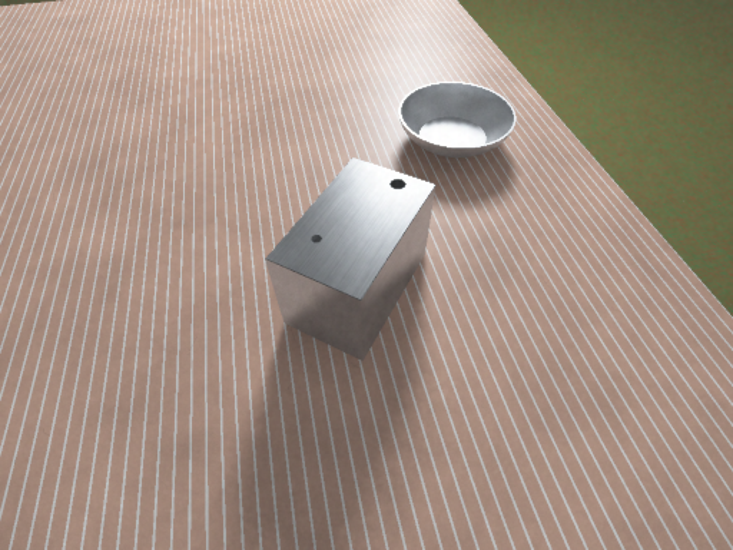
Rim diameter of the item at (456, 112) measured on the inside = 103 mm
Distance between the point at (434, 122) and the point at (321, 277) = 267 mm
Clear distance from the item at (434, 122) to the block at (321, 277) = 94 mm
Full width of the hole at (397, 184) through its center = 11 mm
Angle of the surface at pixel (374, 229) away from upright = 90°
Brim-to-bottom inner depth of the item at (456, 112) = 25 mm
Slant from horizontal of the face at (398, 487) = 0°
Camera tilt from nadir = 37°
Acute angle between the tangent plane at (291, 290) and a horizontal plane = 90°
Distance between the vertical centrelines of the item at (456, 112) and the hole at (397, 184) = 159 mm
